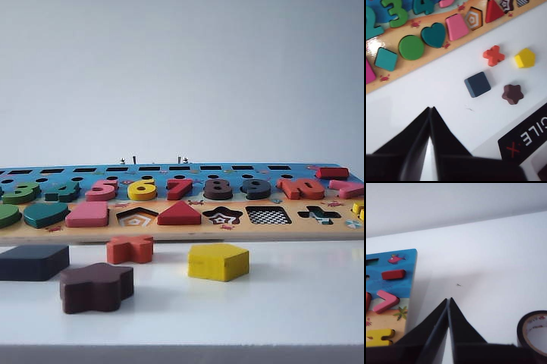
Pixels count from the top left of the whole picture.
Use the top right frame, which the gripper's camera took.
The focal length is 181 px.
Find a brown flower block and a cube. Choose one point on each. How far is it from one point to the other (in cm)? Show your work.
Brown flower block: pixel (512, 94), depth ≈ 29.5 cm
Cube: pixel (477, 84), depth ≈ 28.0 cm
Difference across the image ≈ 6.2 cm
Depth difference = 29.5 − 28.0 = 1.5 cm
Straight-line distance = √(difference across the image² + depth difference²) = √(6.2² + 1.5²) = 6.4 cm
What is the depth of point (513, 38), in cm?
32.9
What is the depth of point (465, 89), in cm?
28.6
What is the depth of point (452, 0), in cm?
26.4
